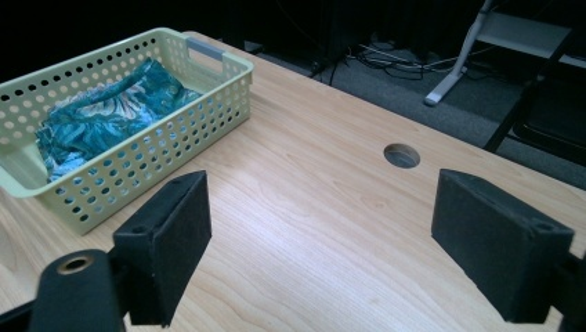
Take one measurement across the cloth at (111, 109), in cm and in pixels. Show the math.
Physical size ~ 20.1 cm
Edges: (40, 151), (171, 76)
Size in the image = sqrt((171 - 40)**2 + (151 - 76)**2) = 151 px
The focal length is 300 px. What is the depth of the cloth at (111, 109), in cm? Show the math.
Depth = focal length * physical size / size in the image = 300 * 20.1 / 151 = 39.9 cm
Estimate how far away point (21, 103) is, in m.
0.377
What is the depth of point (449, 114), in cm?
158.2
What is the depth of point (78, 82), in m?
0.418
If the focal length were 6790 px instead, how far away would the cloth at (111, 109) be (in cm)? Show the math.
Depth = focal length * physical size / size in the image = 6790 * 20.1 / 151 = 903.8 cm
